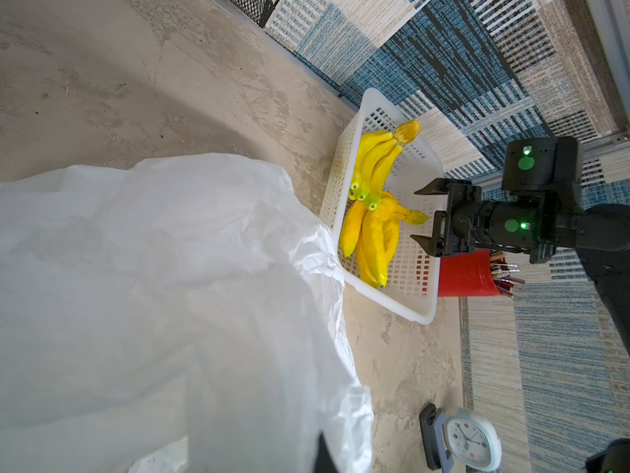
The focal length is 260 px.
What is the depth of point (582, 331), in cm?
59.9
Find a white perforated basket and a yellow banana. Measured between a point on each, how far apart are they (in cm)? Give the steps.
White perforated basket: at (408, 294), depth ~ 51.8 cm
Yellow banana: at (353, 219), depth ~ 48.6 cm
Offset across the image ~ 18.0 cm
Depth offset = 51.8 - 48.6 = 3.2 cm
Straight-line distance = sqrt(offset across the image**2 + depth offset**2) = sqrt(18.0**2 + 3.2**2) = 18.3 cm
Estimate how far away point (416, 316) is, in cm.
43.8
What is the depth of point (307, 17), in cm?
50.0
